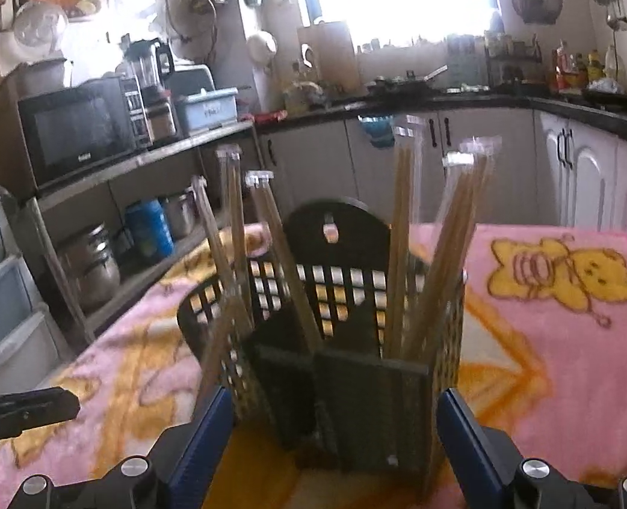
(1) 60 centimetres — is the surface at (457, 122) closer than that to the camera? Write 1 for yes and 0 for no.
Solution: 0
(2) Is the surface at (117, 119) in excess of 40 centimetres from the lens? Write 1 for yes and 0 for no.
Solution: 1
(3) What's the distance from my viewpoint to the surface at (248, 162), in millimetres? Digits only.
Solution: 1790
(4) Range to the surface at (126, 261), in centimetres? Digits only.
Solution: 119.8
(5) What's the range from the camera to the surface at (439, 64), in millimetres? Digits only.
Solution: 1785
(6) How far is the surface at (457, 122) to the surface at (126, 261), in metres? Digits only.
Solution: 1.399
